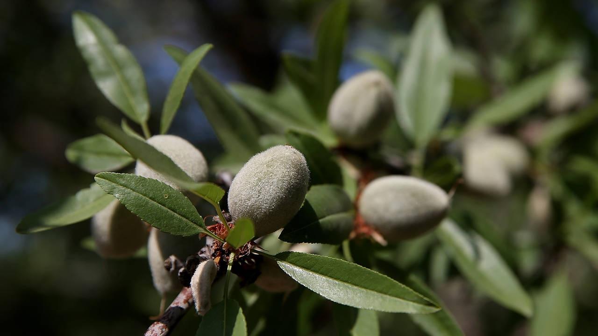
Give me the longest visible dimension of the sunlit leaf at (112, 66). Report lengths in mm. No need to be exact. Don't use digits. Forty-seven millimetres
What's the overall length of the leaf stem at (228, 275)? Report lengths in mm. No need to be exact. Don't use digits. Fifteen millimetres
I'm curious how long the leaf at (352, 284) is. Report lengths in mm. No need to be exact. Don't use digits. Fifty millimetres
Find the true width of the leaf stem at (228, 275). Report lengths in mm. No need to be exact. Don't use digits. One millimetre
